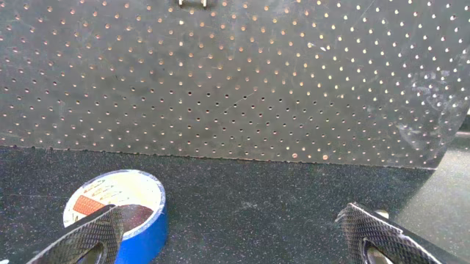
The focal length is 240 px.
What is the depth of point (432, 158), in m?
0.38
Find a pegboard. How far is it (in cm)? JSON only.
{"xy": [304, 81], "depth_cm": 31.8}
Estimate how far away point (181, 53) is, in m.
0.30
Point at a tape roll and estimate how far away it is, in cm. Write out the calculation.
Position in the image: (126, 188)
Edge pixels: (85, 183), (164, 241)
Size in the image = √((164 - 85)² + (241 - 183)²) = 98 px
True size ≈ 9.7 cm
Depth = focal length · true size / size in the image = 240 · 9.7 / 98 = 23.8 cm
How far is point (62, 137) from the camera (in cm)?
36.0
